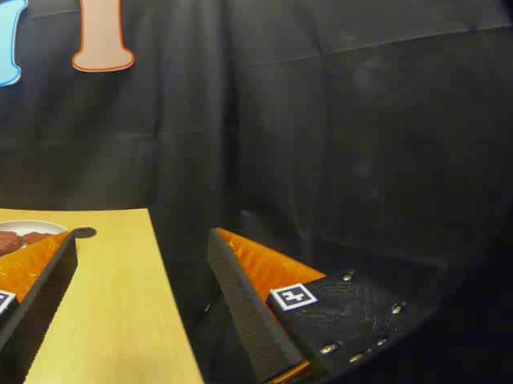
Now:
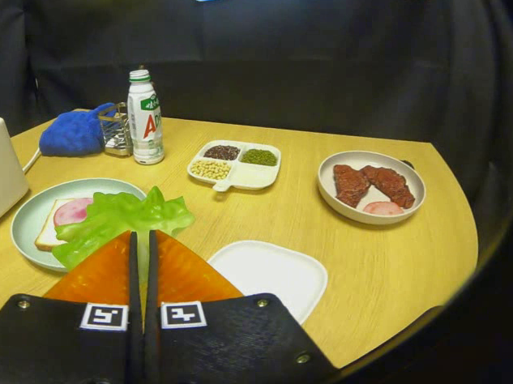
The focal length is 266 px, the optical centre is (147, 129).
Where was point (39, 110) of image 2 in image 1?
out of view
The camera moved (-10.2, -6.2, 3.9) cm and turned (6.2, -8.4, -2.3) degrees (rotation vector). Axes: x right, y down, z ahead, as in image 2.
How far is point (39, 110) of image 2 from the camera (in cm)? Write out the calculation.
In image 1: out of view, so can't triangulate
Estimated depth ≈ 125.5 cm
